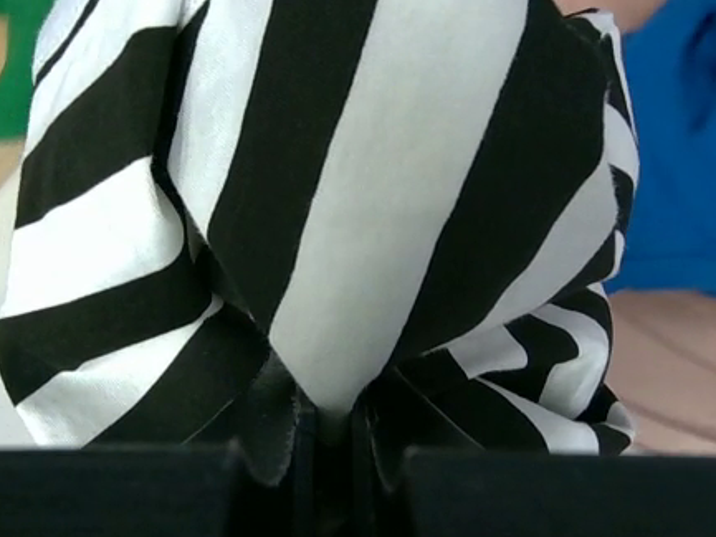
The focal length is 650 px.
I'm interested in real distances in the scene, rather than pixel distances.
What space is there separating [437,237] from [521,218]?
13 mm

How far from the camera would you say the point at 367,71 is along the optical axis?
0.078 metres

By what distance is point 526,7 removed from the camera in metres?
0.080

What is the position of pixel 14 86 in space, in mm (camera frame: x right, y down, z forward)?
(-253, -134, 464)

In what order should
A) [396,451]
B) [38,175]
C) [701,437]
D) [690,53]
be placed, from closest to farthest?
1. [396,451]
2. [38,175]
3. [701,437]
4. [690,53]

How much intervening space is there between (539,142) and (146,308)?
63mm

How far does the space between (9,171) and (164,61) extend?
1.607 ft

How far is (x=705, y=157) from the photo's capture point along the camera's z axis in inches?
14.94

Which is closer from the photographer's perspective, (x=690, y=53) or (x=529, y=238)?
(x=529, y=238)

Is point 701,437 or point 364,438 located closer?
point 364,438

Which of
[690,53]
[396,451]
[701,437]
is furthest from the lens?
[690,53]

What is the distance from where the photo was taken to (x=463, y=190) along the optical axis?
86 millimetres

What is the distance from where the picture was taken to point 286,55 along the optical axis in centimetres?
7.9

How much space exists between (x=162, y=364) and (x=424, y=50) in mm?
61

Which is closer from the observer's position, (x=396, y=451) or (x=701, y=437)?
(x=396, y=451)

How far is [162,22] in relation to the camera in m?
0.086

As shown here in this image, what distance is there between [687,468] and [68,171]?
3.59 inches

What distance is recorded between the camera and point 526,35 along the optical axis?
8.1 centimetres

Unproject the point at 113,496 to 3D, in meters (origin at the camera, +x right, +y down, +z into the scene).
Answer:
(-0.012, 0.012, 0.033)

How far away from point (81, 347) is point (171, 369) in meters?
0.015

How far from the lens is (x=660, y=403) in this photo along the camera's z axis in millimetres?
378

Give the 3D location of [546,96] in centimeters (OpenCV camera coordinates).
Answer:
(2.5, -2.3, 8.5)

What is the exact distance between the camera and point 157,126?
0.090 m
